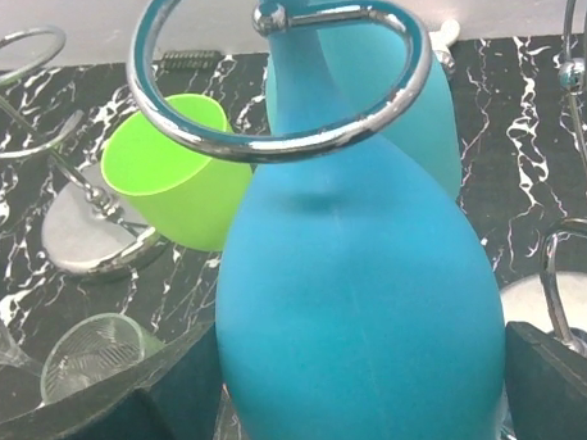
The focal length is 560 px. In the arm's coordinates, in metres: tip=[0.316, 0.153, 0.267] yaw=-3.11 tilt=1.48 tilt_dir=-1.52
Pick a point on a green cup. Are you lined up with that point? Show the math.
Green cup: pixel (178, 185)
Where the gripper would land if lowered vertically: (344, 326)
Offset right in the image ≈ -0.123 m
Offset up in the image ≈ 0.148 m
Image right, in the arm's axes = (cos(yaw), sin(yaw)) = (cos(-3.11), sin(-3.11)) = (-1.000, -0.032)
Image up, in the arm's axes = (-sin(yaw), cos(yaw)) = (0.032, -1.000)
Move = offset right × image right + offset up × image up = -0.123 × (-1.000, -0.032) + 0.148 × (0.032, -1.000) = (0.128, -0.144) m
Target = tip + move = (0.316, 0.153) + (0.128, -0.144) = (0.444, 0.009) m
Length of the move = √(0.128² + (-0.144)²) = 0.193 m
Lined up (within 0.02 m)? 0.193 ≥ 0.02, so no
